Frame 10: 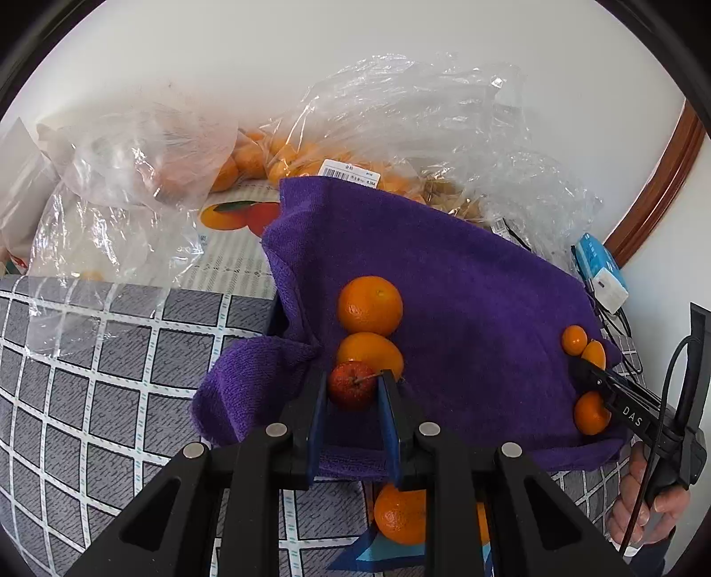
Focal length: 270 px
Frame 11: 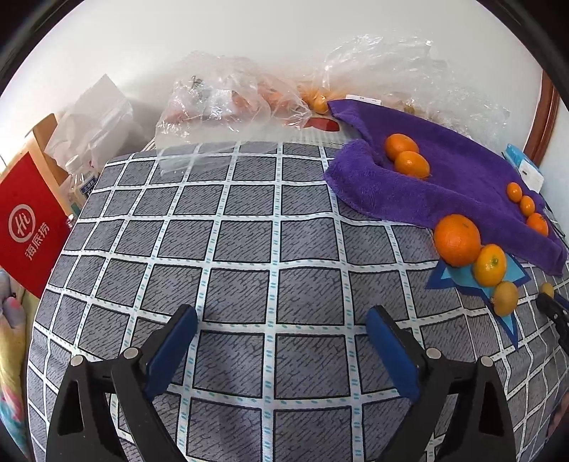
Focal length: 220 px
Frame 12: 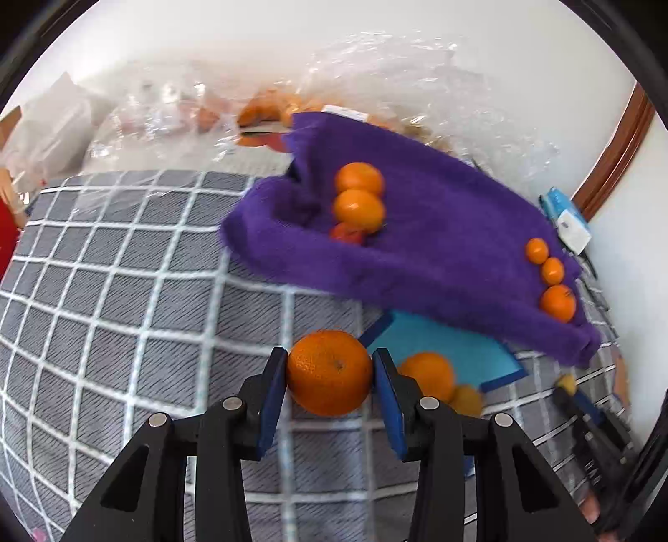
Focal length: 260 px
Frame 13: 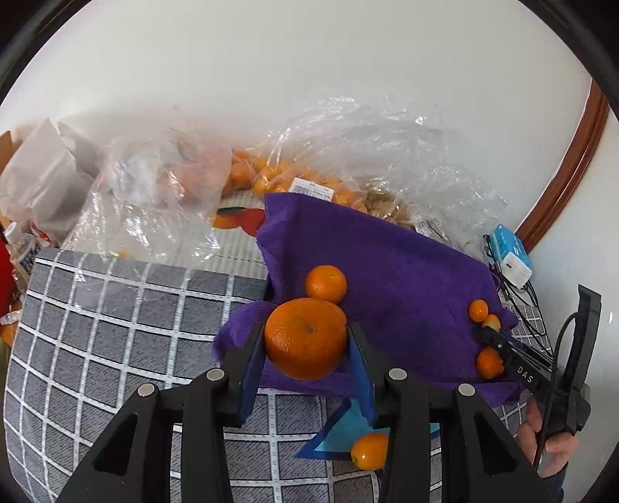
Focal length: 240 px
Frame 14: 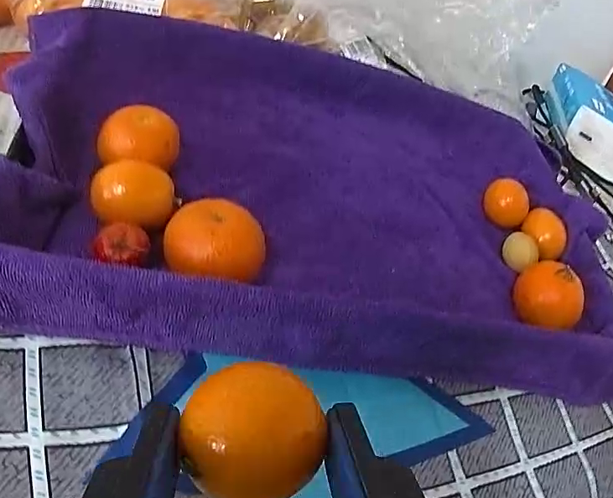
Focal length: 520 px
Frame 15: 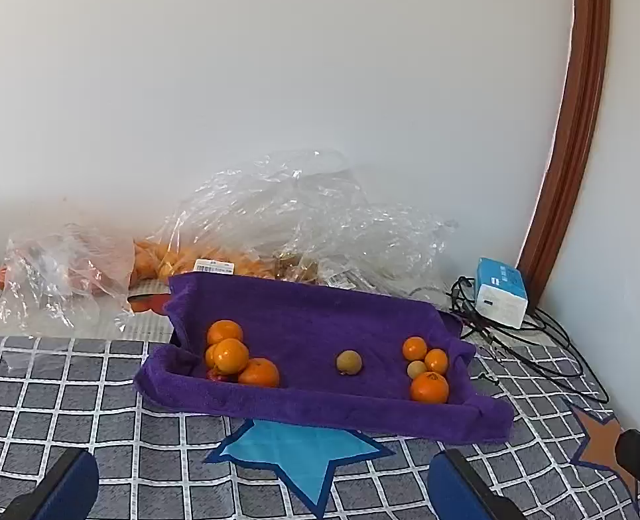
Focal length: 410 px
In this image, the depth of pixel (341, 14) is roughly 539 mm.
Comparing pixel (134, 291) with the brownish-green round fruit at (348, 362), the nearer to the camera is the brownish-green round fruit at (348, 362).
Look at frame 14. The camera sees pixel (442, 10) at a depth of 407 mm.
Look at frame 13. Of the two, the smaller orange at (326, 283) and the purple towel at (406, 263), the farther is the purple towel.
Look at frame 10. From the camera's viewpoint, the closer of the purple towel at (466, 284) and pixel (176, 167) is pixel (176, 167).
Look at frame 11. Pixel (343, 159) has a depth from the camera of 151 mm.
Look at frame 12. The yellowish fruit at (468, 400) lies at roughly 116 mm from the camera.
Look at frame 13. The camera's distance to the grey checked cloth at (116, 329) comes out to 154 mm.
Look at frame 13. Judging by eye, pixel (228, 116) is 301 mm from the camera.
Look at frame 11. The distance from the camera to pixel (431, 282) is 119 mm.
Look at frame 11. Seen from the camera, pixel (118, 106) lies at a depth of 255 mm.
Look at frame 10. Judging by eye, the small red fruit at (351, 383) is 110 mm from the camera.
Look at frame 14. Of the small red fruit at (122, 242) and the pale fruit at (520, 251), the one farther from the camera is the pale fruit.
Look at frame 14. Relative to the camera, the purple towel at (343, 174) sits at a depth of 294 mm.
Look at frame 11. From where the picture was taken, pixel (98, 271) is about 120 mm away.
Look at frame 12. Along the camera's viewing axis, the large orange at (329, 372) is 100 mm out.
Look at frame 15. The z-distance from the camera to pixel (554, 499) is 313 mm.
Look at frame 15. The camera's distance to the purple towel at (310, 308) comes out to 532 mm.
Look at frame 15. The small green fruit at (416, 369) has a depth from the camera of 444 mm.
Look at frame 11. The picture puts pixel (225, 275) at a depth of 125 mm.
